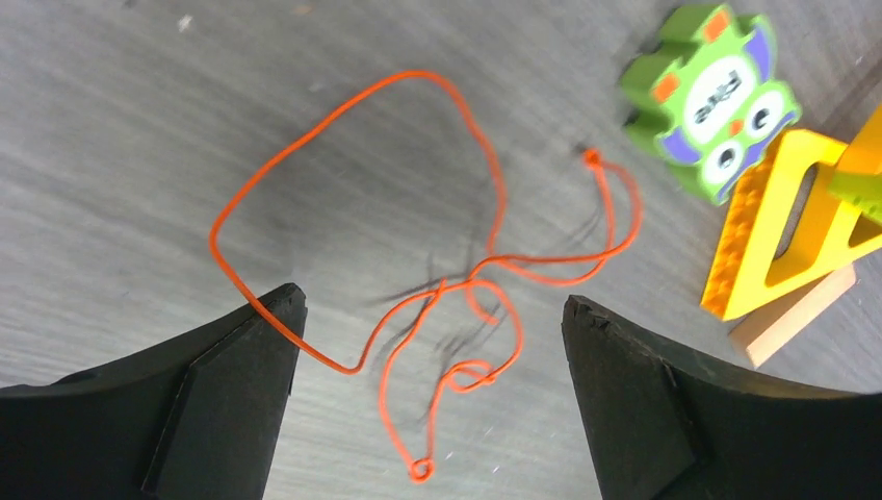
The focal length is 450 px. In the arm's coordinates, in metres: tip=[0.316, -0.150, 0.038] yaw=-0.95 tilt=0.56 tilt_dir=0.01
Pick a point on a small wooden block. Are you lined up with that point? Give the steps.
Small wooden block: at (779, 320)
Going straight down, the gripper lands at: (407, 271)
Error right in the picture ≈ 0.210 m
Error up in the picture ≈ -0.060 m
Picture right, in the arm's axes = (cos(yaw), sin(yaw)) = (cos(-0.95), sin(-0.95)) = (0.582, -0.813)
Picture up, in the arm's axes = (-sin(yaw), cos(yaw)) = (0.813, 0.582)
Move = error right * picture right + error up * picture up = 0.210 * (0.582, -0.813) + (-0.060) * (0.813, 0.582) = (0.073, -0.206) m
Goal = tip + move = (0.316, -0.150) + (0.073, -0.206) = (0.389, -0.356) m
Distance to move = sqrt(0.073^2 + (-0.206)^2) = 0.219 m
Lined up (within 0.02 m)? 0.219 >= 0.02, so no
